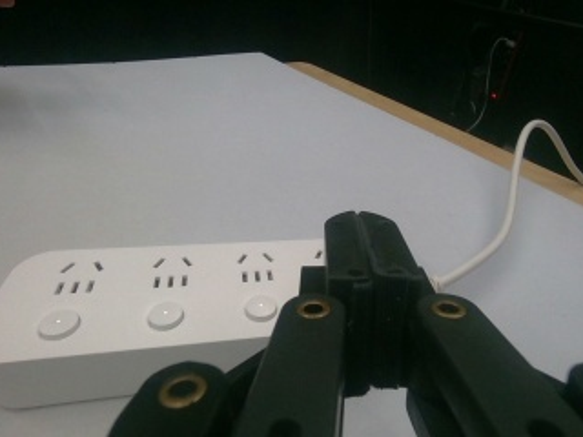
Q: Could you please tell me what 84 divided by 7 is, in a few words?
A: It is 12
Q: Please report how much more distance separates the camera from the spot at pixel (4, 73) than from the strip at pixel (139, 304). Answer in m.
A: 0.334 metres
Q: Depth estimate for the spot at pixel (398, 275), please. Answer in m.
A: 0.076 metres
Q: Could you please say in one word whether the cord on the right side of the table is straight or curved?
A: Curved
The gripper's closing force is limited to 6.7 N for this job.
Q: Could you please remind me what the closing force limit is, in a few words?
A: 6.7 N
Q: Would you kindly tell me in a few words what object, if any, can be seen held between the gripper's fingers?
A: No object visible
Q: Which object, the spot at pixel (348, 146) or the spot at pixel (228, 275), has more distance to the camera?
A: the spot at pixel (348, 146)
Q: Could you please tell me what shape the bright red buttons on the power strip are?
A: The buttons on the power strip are round, but they are white rather than red.
